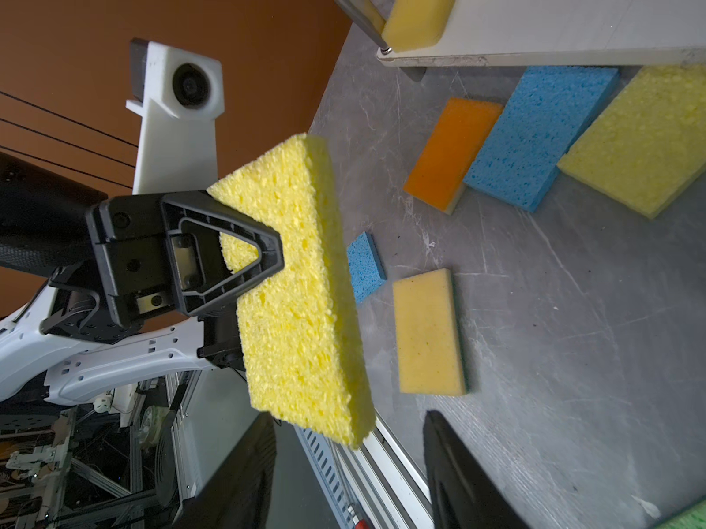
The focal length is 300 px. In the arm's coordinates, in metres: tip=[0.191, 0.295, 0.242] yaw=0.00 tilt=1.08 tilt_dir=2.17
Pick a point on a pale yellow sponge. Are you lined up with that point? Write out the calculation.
Pale yellow sponge: pixel (677, 116)
Where the gripper would land if lowered vertically: (547, 391)
Offset right in the picture ≈ 0.121 m
Offset up in the picture ≈ 0.173 m
Picture right, in the arm's axes = (cos(yaw), sin(yaw)) = (cos(0.00), sin(0.00)) = (1.000, 0.000)
Picture up, in the arm's axes = (-sin(yaw), cos(yaw)) = (0.000, 1.000)
Move = offset right * picture right + offset up * picture up = 0.121 * (1.000, 0.000) + 0.173 * (0.000, 1.000) = (0.121, 0.173) m
Target = tip + move = (0.191, 0.295) + (0.121, 0.173) = (0.312, 0.468) m
Length of the move = sqrt(0.121^2 + 0.173^2) = 0.211 m
Lined up (within 0.02 m)? 0.211 >= 0.02, so no
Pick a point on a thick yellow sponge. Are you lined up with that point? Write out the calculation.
Thick yellow sponge: pixel (298, 316)
Where the gripper would land if lowered vertically: (547, 391)
Offset right in the picture ≈ -0.036 m
Offset up in the picture ≈ 0.037 m
Picture right, in the arm's axes = (cos(yaw), sin(yaw)) = (cos(0.00), sin(0.00)) = (1.000, 0.000)
Picture up, in the arm's axes = (-sin(yaw), cos(yaw)) = (0.000, 1.000)
Move = offset right * picture right + offset up * picture up = -0.036 * (1.000, 0.000) + 0.037 * (0.000, 1.000) = (-0.036, 0.037) m
Target = tip + move = (0.191, 0.295) + (-0.036, 0.037) = (0.155, 0.332) m
Length of the move = sqrt((-0.036)^2 + 0.037^2) = 0.052 m
Lined up (within 0.02 m)? 0.052 >= 0.02, so no
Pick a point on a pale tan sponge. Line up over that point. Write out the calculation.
Pale tan sponge: pixel (424, 307)
Where the gripper would land if lowered vertically: (547, 391)
Offset right in the picture ≈ -0.093 m
Offset up in the picture ≈ 0.075 m
Picture right, in the arm's axes = (cos(yaw), sin(yaw)) = (cos(0.00), sin(0.00)) = (1.000, 0.000)
Picture up, in the arm's axes = (-sin(yaw), cos(yaw)) = (0.000, 1.000)
Move = offset right * picture right + offset up * picture up = -0.093 * (1.000, 0.000) + 0.075 * (0.000, 1.000) = (-0.093, 0.075) m
Target = tip + move = (0.191, 0.295) + (-0.093, 0.075) = (0.098, 0.370) m
Length of the move = sqrt((-0.093)^2 + 0.075^2) = 0.119 m
Lined up to begin with (within 0.02 m)? 0.119 >= 0.02, so no
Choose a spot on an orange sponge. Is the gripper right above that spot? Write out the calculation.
Orange sponge: pixel (468, 118)
Where the gripper would land if lowered vertically: (547, 391)
Offset right in the picture ≈ -0.015 m
Offset up in the picture ≈ 0.259 m
Picture right, in the arm's axes = (cos(yaw), sin(yaw)) = (cos(0.00), sin(0.00)) = (1.000, 0.000)
Picture up, in the arm's axes = (-sin(yaw), cos(yaw)) = (0.000, 1.000)
Move = offset right * picture right + offset up * picture up = -0.015 * (1.000, 0.000) + 0.259 * (0.000, 1.000) = (-0.015, 0.259) m
Target = tip + move = (0.191, 0.295) + (-0.015, 0.259) = (0.176, 0.554) m
Length of the move = sqrt((-0.015)^2 + 0.259^2) = 0.259 m
Lined up (within 0.02 m)? 0.259 >= 0.02, so no
